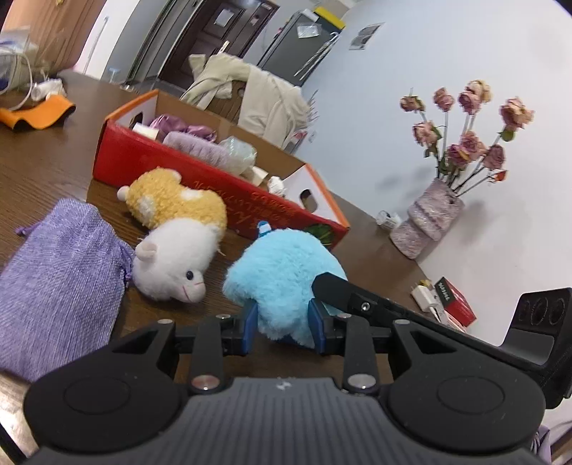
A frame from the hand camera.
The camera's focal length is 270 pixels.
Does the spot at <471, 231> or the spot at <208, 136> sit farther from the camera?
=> the spot at <471, 231>
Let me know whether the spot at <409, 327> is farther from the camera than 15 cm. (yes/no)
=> no
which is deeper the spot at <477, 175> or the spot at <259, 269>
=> the spot at <477, 175>
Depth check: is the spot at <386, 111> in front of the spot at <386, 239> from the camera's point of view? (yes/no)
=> no
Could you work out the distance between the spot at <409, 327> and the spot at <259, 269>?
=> 9.4 cm
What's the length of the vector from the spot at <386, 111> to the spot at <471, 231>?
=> 85.0 cm
